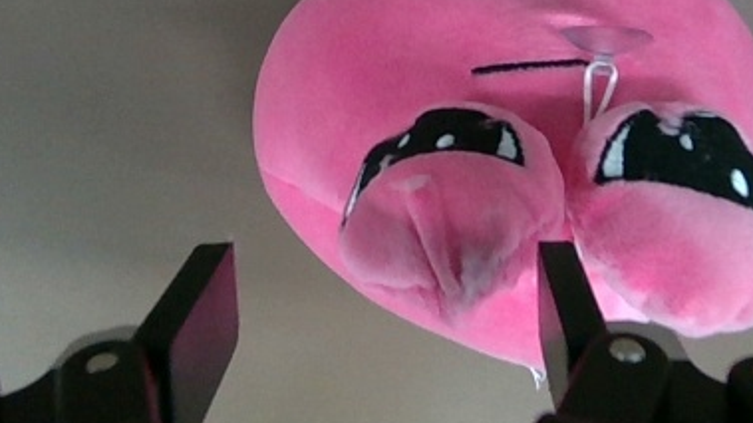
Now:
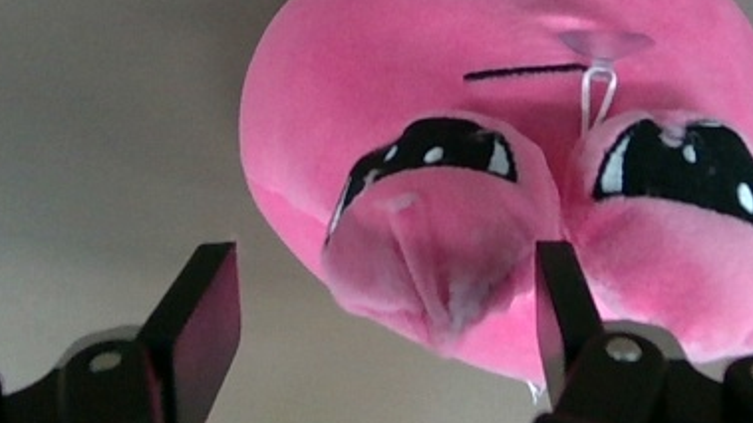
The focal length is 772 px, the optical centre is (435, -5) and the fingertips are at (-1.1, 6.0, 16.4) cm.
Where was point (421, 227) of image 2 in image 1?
[434, 206]
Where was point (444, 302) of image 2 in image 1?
[456, 276]
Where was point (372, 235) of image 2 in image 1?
[388, 215]
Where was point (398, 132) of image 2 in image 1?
[410, 121]
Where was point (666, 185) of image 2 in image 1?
[664, 170]
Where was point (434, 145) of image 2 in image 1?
[445, 133]
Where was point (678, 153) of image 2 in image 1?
[675, 141]
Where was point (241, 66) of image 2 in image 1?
[254, 64]
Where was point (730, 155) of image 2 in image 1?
[724, 143]
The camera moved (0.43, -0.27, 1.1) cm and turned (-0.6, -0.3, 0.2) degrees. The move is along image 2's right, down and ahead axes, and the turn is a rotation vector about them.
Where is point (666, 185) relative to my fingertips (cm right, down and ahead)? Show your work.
In image 1: (664, 170)
Lens distortion: small
With the camera's turn undone = (664, 170) rotated by (0.6, 0.3, -0.2) degrees = (668, 161)
Parallax in y = 161 - 185 = -24 px
Pixels from centre = 161 - (-5) = 166 px
Depth = (focal length * move down - pixels from centre * move ahead) / parallax = (772 * (-0.27) - 166 * 1.1) / (-24) = (-208.44 - 182.6) / (-24) = -391.04 / (-24) = 16.3 cm
Right of the camera = (x - centre x) * depth / focal length = (666 - 435) * 16.3 / 772 = 4.9 cm
Down from the camera = (y - centre y) * depth / focal length = (185 - (-5)) * 16.3 / 772 = 4.0 cm
Offset = (right, down, depth) - fingertips = (4.9, 4.0, 16.3) - (-1.1, 6.0, 16.4) = (6.0, -2.0, -0.1) cm
Between the fingers? no
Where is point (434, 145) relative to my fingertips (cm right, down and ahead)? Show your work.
In image 1: (445, 133)
Lens distortion: small
With the camera's turn undone = (445, 133) rotated by (0.6, 0.3, -0.2) degrees = (449, 125)
Parallax in y = 125 - 145 = -20 px
Pixels from centre = 125 - (-5) = 130 px
Depth = (focal length * move down - pixels from centre * move ahead) / parallax = (772 * (-0.27) - 130 * 1.1) / (-20) = (-208.44 - 143) / (-20) = -351.44 / (-20) = 17.6 cm
Right of the camera = (x - centre x) * depth / focal length = (434 - 435) * 17.6 / 772 = 0.0 cm
Down from the camera = (y - centre y) * depth / focal length = (145 - (-5)) * 17.6 / 772 = 3.4 cm
Offset = (right, down, depth) - fingertips = (0.0, 3.4, 17.6) - (-1.1, 6.0, 16.4) = (1.1, -2.6, 1.2) cm
Between the fingers? no
